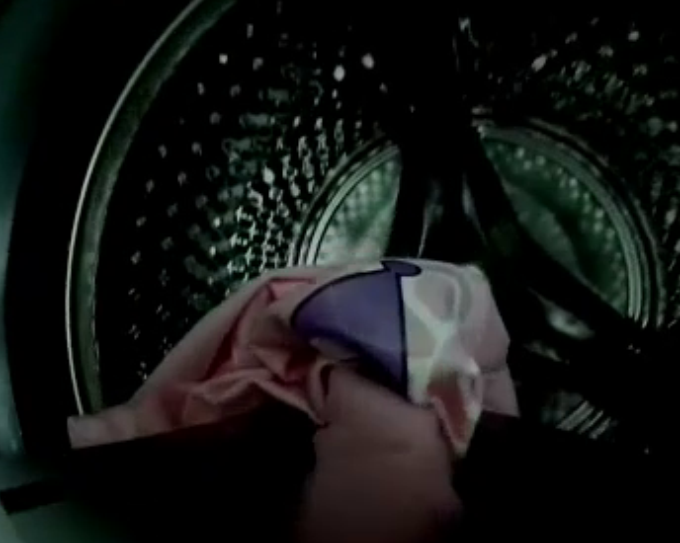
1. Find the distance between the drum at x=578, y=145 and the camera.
11.9 inches
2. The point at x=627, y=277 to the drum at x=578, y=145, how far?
7.5 inches
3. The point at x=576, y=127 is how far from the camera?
11.0 inches
